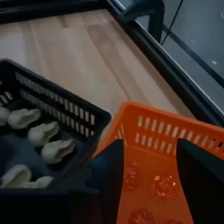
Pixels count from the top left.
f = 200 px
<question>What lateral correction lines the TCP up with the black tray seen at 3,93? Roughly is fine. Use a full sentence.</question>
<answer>Laterally, the black tray seen at 3,93 lies away from the gripper tips by 160mm to the left.</answer>
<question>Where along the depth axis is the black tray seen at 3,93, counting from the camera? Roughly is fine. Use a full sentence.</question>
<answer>The black tray seen at 3,93 has a depth from the camera of 237mm.</answer>
